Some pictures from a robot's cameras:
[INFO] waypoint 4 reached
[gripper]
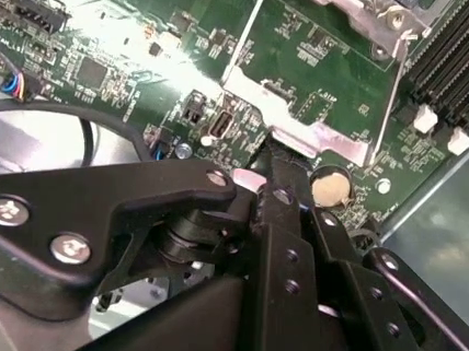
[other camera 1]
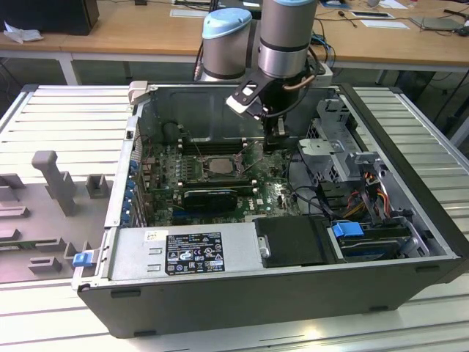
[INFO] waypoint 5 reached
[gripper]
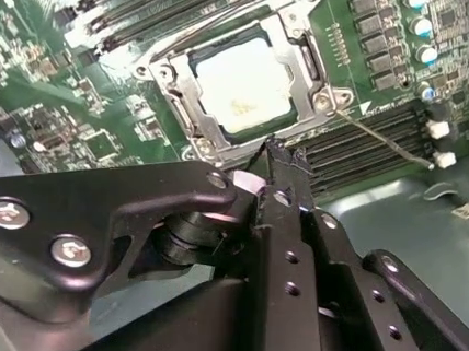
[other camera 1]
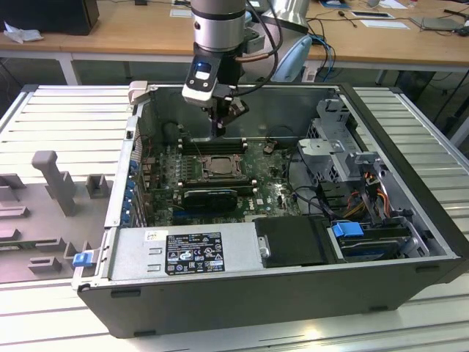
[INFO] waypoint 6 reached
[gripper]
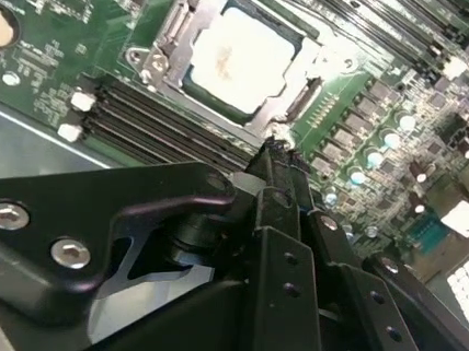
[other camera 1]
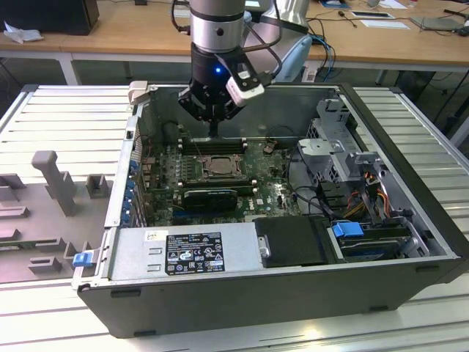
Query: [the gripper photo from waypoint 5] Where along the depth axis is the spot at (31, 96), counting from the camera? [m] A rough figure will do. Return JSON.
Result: {"result_m": 0.24}
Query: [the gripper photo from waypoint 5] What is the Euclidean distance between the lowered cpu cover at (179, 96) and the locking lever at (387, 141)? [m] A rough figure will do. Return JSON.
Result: {"result_m": 0.12}
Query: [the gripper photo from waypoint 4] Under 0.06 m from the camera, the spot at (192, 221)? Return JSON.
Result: {"result": false}
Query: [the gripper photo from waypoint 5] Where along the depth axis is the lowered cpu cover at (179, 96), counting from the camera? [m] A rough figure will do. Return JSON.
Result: {"result_m": 0.23}
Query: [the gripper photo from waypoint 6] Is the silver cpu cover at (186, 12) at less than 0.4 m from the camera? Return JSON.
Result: {"result": true}
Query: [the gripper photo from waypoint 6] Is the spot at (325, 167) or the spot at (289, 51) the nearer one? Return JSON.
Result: {"result": "spot at (289, 51)"}
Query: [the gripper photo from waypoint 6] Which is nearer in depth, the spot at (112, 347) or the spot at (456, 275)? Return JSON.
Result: {"result": "spot at (112, 347)"}
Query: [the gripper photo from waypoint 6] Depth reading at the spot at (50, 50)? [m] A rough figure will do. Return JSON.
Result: {"result_m": 0.23}
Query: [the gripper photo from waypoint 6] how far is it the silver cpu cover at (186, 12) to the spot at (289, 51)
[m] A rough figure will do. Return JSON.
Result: {"result_m": 0.05}
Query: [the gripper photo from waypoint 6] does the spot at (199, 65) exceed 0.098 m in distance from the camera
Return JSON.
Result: {"result": true}
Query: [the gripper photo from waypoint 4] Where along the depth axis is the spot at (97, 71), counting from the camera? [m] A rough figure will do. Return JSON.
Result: {"result_m": 0.19}
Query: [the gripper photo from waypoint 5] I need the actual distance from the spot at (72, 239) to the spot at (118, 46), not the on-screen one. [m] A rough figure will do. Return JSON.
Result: {"result_m": 0.17}
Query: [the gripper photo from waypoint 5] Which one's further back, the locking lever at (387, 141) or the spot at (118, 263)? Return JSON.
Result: {"result": "locking lever at (387, 141)"}
